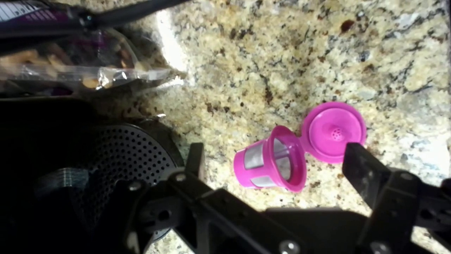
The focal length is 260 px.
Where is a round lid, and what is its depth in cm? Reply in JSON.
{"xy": [334, 128], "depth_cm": 20.9}
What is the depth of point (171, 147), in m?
0.236
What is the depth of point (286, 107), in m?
0.228
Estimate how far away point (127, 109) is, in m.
0.263
